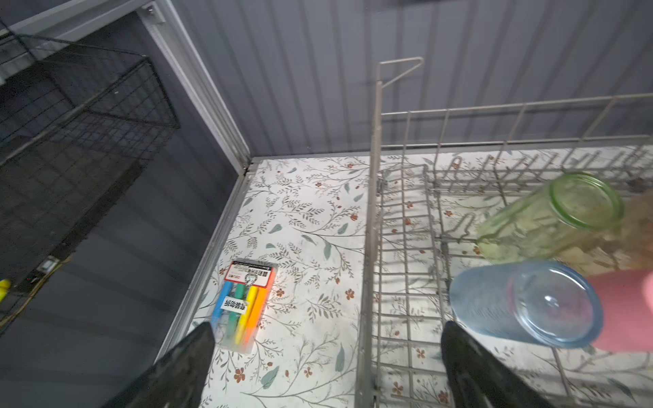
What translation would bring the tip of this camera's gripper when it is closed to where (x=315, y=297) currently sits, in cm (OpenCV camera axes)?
(-1.9, 10.3, 31.1)

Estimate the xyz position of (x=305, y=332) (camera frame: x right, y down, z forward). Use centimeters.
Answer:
(-3.5, 19.6, 37.5)

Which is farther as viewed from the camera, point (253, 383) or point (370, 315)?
point (253, 383)

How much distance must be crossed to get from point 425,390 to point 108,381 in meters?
0.484

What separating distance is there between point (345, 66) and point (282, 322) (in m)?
0.475

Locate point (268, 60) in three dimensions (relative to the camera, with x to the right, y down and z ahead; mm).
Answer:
(-124, -285, 484)

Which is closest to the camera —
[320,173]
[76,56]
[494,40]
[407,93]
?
[76,56]

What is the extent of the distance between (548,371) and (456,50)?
1.598 feet

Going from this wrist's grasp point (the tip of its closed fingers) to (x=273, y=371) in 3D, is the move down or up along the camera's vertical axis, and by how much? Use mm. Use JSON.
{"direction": "down", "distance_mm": 189}

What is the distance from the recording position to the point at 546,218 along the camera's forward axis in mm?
243

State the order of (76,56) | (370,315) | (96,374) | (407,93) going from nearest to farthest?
(370,315), (76,56), (96,374), (407,93)

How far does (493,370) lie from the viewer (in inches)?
2.64

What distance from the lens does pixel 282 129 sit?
0.615 meters

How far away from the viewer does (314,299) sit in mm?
403

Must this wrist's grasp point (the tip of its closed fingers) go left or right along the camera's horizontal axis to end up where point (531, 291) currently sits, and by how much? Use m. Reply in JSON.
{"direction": "right", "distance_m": 0.176}

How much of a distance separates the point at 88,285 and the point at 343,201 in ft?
1.460

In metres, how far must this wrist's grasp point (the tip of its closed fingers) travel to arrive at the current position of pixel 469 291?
0.253

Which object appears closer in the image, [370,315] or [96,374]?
[370,315]

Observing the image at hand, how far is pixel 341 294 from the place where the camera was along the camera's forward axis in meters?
0.399

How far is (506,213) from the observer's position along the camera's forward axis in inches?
11.72

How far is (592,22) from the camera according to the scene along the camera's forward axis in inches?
14.42

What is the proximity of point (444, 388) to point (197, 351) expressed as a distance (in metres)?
0.349

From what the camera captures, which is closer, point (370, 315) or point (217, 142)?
point (370, 315)

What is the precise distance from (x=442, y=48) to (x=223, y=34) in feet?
1.397

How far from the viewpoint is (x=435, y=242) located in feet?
1.376

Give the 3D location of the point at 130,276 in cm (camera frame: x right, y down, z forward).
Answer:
(-33.9, 11.6, 39.4)

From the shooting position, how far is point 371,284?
164 mm
